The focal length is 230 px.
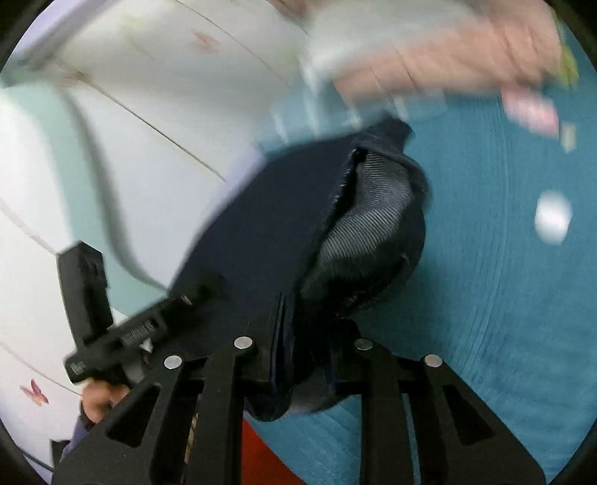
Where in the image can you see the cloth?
(284, 209)

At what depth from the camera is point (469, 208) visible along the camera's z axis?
18.1cm

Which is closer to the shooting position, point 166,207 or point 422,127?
point 422,127

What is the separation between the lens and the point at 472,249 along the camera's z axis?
165 millimetres

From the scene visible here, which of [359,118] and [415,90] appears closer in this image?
[415,90]

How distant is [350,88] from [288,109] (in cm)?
22.3

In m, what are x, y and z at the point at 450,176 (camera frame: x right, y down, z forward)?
(0.172, -0.076, 0.210)

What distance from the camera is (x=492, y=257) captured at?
0.147 meters

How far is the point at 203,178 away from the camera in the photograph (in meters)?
0.508

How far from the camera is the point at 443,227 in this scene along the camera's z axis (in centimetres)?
19.7

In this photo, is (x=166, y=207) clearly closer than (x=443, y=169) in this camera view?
No

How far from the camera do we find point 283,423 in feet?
0.689

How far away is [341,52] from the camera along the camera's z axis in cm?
23.1

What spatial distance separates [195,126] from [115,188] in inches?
9.71

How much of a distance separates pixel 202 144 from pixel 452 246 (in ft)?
1.809

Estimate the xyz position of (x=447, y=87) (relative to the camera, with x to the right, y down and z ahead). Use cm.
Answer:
(18.2, -19.1, 18.5)

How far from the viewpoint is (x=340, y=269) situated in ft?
0.305

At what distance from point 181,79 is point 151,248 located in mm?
437
